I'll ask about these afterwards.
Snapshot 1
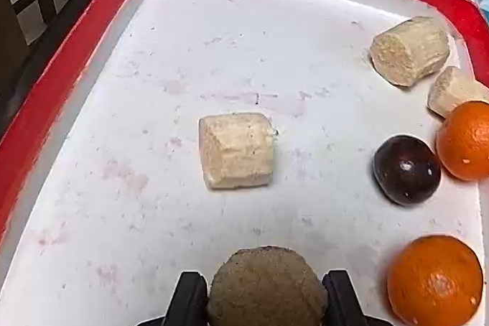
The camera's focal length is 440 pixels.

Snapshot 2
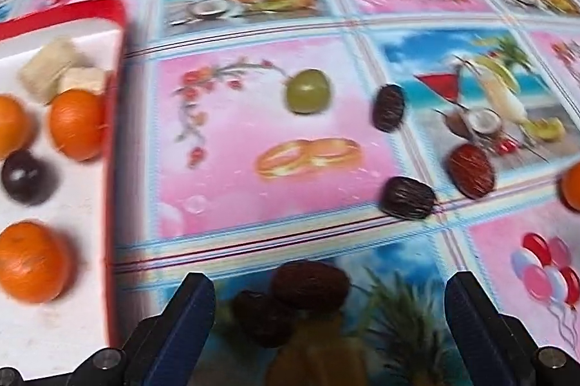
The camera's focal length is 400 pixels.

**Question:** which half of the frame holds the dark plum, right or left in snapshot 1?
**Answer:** right

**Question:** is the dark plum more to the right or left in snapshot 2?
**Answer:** left

